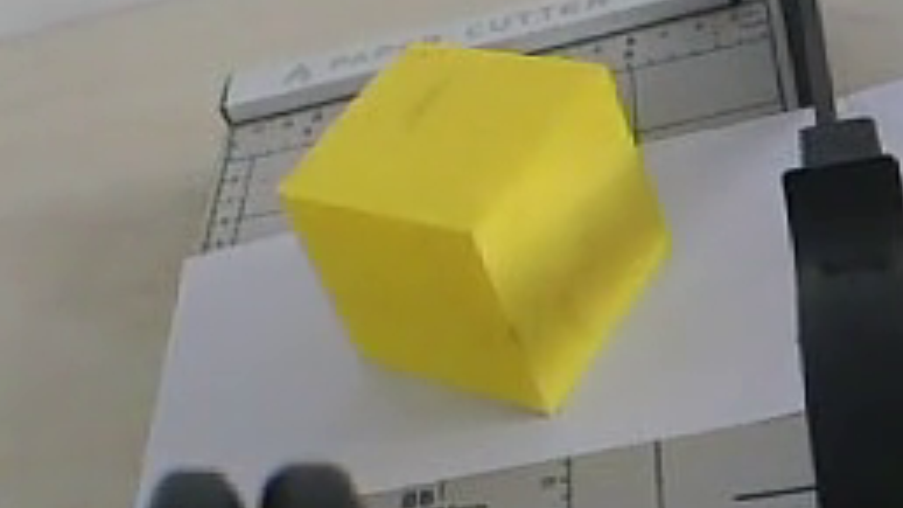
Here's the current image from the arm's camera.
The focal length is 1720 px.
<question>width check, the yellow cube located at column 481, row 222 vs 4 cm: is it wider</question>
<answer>yep</answer>
